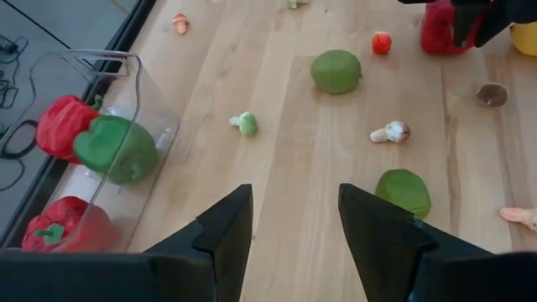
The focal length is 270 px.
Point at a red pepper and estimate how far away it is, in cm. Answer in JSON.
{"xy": [68, 117], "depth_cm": 32.7}
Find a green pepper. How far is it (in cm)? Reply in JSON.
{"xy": [96, 146], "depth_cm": 29.5}
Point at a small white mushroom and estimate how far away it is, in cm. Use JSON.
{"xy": [394, 132], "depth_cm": 29.1}
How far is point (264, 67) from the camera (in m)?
0.396
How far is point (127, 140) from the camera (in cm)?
30.2
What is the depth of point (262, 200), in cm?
30.8
